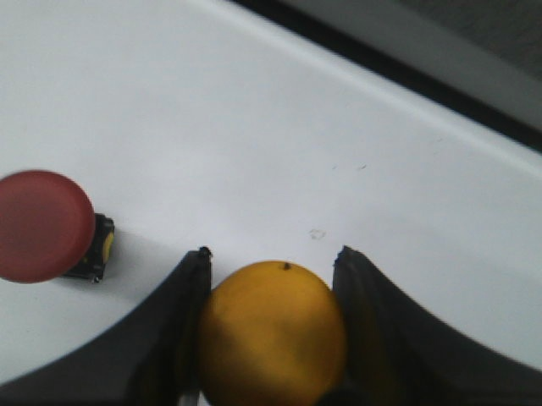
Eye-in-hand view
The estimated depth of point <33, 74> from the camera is 22.5 centimetres.
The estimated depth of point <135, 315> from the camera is 8.4 centimetres.
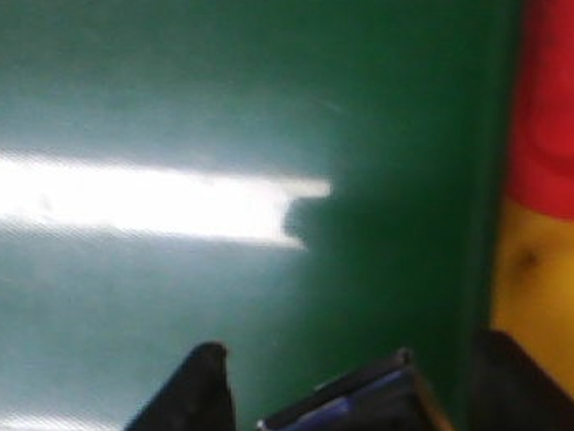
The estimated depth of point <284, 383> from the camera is 22.0 centimetres.
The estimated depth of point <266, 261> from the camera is 22.1 centimetres.
